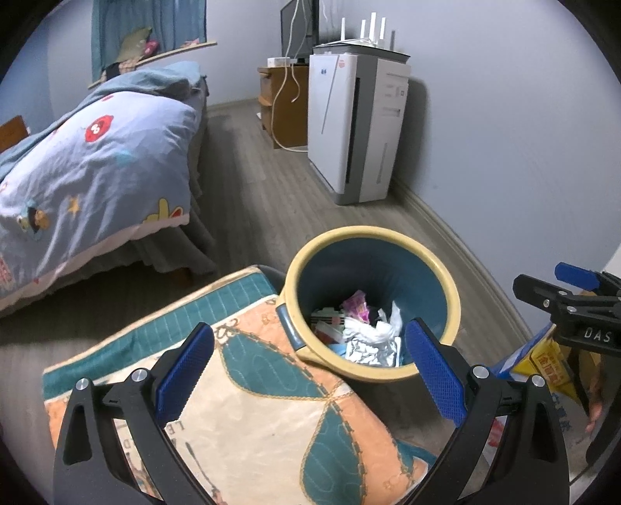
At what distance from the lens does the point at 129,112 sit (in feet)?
0.994

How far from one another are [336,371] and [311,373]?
34 mm

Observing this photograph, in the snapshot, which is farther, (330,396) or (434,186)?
(434,186)

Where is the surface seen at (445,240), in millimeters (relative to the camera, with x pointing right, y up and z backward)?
(466, 57, -733)

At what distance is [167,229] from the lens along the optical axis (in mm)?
454

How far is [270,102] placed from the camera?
110.7 centimetres

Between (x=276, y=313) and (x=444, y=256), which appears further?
(x=444, y=256)

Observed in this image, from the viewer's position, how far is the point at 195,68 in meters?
0.889

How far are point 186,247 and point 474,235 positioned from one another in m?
0.811

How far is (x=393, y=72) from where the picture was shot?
0.553 metres

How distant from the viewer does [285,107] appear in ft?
3.619

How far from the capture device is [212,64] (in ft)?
6.082

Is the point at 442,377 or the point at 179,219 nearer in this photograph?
the point at 442,377

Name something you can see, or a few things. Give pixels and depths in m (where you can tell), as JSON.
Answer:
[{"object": "white air purifier", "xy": [358, 129], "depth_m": 0.684}, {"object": "cushion", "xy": [253, 389], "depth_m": 0.249}, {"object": "blue cartoon duvet", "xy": [90, 164]}]

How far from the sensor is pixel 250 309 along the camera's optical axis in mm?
323

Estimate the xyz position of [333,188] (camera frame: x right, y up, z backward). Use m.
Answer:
(0.088, 0.259, -0.883)

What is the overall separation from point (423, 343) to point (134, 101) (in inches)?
24.32

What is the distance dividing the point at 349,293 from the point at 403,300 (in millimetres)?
115
